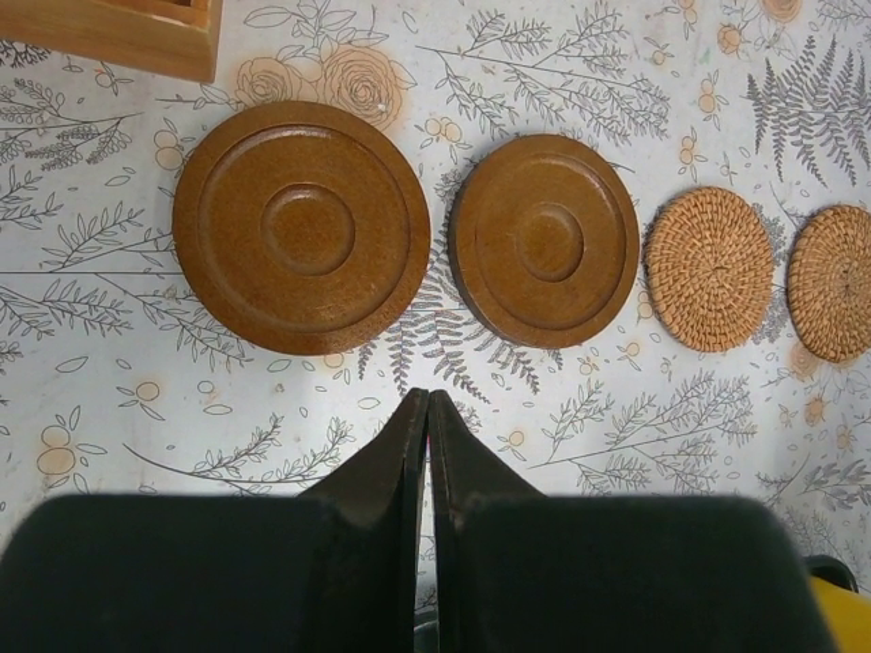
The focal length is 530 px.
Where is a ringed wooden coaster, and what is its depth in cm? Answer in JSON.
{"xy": [301, 216], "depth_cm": 22.9}
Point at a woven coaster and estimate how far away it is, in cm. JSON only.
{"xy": [709, 248], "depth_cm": 31.4}
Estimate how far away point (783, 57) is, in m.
0.336
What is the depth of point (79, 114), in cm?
20.5
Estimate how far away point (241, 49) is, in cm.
22.5
